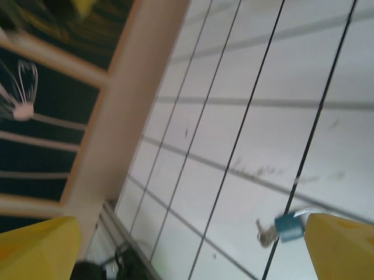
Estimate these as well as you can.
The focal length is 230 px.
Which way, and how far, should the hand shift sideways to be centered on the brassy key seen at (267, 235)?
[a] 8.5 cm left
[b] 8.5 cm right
b

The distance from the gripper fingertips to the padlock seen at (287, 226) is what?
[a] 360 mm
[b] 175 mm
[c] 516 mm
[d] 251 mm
b

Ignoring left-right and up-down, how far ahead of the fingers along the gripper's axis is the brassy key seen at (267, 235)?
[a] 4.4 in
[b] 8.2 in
a

